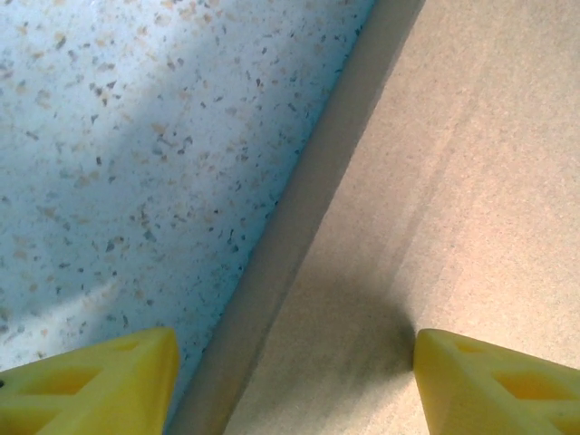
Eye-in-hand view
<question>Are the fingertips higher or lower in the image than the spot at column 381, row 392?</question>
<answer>higher</answer>
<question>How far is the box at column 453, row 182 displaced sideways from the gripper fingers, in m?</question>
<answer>0.041 metres to the right</answer>
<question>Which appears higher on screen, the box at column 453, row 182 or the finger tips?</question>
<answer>the box at column 453, row 182</answer>
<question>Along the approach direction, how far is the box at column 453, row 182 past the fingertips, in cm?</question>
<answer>approximately 1.9 centimetres</answer>
